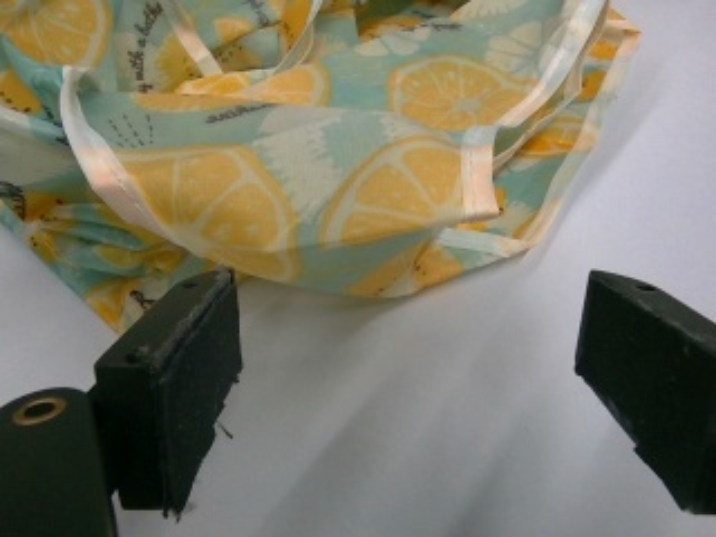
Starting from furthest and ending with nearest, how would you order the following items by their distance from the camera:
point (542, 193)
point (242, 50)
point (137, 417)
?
point (242, 50) > point (542, 193) > point (137, 417)

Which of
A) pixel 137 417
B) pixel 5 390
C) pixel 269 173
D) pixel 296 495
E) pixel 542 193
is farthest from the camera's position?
pixel 542 193

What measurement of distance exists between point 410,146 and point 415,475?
0.280 feet

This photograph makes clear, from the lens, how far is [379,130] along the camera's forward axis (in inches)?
4.41

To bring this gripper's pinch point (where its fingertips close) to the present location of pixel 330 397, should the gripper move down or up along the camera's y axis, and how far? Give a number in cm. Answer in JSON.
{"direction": "down", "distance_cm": 3.1}

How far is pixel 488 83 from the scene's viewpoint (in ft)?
0.545

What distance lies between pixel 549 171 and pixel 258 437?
0.484ft

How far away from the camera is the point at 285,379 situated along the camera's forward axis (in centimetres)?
15.0

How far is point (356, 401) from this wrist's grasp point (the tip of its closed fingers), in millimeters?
45

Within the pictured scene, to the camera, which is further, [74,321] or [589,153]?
[589,153]

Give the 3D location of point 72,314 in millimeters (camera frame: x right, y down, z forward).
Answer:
(-100, 16, 171)

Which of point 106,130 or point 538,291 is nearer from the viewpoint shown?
point 106,130

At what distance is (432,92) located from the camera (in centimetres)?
16.0

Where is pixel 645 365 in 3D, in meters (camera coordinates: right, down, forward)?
(0.048, 0.016, 0.079)

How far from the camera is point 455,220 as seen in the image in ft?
0.355

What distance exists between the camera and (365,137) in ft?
0.364

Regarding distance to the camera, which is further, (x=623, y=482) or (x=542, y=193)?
(x=542, y=193)

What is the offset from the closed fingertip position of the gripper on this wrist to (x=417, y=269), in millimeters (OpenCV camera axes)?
(8, -7, 49)

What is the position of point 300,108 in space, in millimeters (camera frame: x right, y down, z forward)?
(-14, -38, 116)

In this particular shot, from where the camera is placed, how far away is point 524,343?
0.151 meters

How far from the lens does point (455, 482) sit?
12.8 cm

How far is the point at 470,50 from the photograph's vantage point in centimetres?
17.6

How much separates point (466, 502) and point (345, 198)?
0.084 metres

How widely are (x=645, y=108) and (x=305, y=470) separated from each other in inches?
8.36

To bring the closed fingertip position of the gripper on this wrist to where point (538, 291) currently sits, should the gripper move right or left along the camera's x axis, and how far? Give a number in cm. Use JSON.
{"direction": "right", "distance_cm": 4.9}

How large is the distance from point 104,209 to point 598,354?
0.132 meters

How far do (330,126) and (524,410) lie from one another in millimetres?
95
